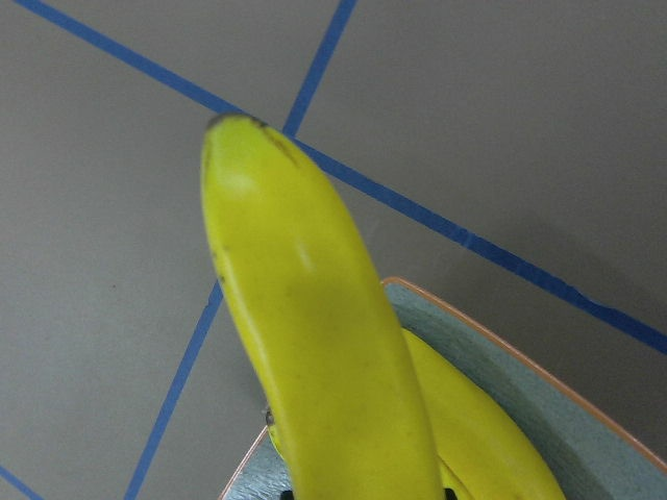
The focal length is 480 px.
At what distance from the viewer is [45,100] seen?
1.136 feet

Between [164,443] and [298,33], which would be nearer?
[298,33]

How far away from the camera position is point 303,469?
133 mm

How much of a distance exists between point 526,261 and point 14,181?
371 millimetres

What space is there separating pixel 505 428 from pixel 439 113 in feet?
0.589

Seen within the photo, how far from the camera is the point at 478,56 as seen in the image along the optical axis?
28.0 centimetres

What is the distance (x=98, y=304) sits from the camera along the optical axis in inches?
14.55

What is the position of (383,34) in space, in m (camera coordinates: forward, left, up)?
(0.288, -0.029, 0.130)

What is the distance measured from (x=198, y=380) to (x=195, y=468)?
0.248ft

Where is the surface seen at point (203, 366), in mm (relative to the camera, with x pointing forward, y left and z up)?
(360, 97, -85)

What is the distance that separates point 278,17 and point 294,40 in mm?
17

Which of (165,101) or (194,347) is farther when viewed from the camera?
(194,347)

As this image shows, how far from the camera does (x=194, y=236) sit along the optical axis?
34.1cm

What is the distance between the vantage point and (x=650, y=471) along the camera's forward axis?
24.5 centimetres

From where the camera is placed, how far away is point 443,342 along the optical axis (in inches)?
9.99

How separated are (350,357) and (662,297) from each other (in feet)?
0.799

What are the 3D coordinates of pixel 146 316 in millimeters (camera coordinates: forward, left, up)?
(362, 140, -48)

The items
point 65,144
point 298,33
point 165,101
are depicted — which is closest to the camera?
point 298,33

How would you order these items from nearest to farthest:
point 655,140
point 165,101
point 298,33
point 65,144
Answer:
point 655,140 < point 298,33 < point 165,101 < point 65,144

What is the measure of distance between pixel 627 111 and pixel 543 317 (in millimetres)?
127

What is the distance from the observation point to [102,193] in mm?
350

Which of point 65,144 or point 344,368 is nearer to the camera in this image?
point 344,368

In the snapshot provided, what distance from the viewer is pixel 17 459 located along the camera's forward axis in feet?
1.376
